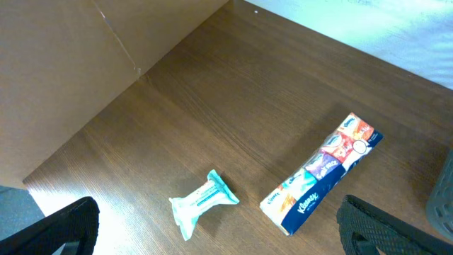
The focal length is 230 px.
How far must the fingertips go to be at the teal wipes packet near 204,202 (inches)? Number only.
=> 14
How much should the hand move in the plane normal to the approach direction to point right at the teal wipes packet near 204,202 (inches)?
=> 2 left and 10 down
